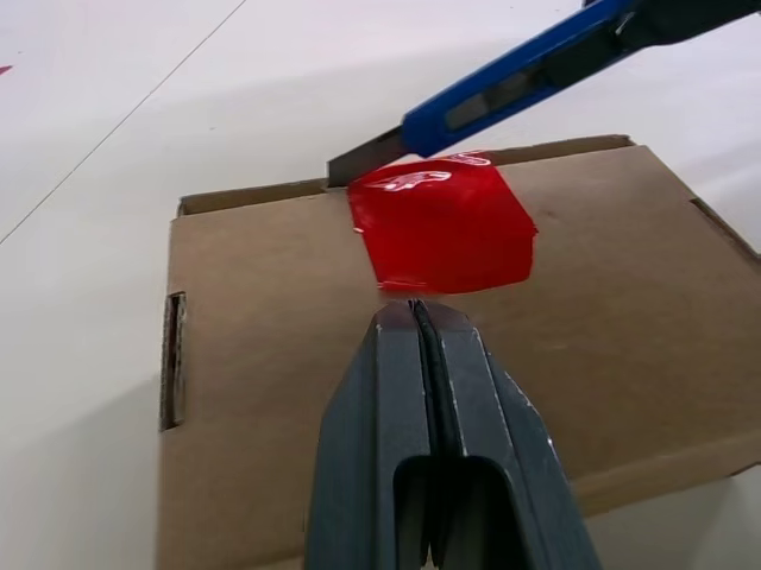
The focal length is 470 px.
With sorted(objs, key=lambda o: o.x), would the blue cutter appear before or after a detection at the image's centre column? after
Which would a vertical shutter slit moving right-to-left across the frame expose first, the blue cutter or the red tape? the blue cutter
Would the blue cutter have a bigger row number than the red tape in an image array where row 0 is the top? no
